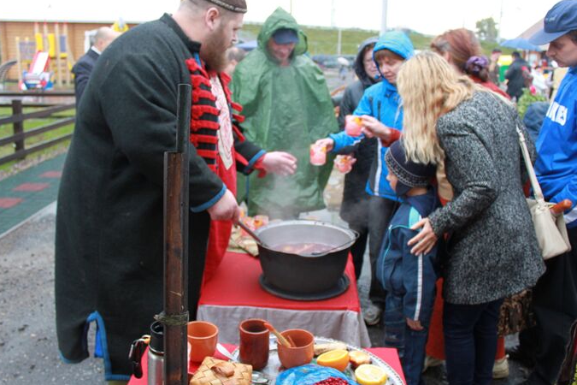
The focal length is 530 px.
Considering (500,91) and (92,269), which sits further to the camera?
(500,91)

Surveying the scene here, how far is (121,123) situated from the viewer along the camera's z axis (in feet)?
6.73

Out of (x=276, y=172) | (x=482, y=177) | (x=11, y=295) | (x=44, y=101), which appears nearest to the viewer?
(x=482, y=177)

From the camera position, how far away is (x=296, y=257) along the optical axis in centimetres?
231

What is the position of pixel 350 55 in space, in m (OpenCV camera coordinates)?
(3.89, -8.66, 33.24)

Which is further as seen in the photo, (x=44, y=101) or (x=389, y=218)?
(x=44, y=101)

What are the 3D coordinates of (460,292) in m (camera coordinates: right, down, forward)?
(0.78, 0.45, 2.39)

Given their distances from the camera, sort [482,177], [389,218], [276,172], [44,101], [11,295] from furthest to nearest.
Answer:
[44,101] > [11,295] > [389,218] > [276,172] > [482,177]

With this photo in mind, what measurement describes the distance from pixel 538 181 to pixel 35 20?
24602 millimetres

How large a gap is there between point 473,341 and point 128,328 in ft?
5.43

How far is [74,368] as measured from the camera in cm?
335

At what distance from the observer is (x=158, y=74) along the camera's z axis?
2102 millimetres

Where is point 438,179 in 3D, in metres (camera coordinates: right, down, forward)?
(0.69, -0.06, 2.41)

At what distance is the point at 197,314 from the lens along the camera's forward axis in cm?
248

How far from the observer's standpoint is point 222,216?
221 cm

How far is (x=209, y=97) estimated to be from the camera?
230 cm

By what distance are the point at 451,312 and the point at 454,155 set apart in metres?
0.79

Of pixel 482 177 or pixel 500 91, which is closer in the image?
pixel 482 177

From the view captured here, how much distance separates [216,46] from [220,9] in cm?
17

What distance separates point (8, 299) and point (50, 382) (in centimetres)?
131

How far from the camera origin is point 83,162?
7.43 feet

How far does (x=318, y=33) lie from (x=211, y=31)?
40.4 metres

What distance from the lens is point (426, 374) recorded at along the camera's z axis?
3.31 metres
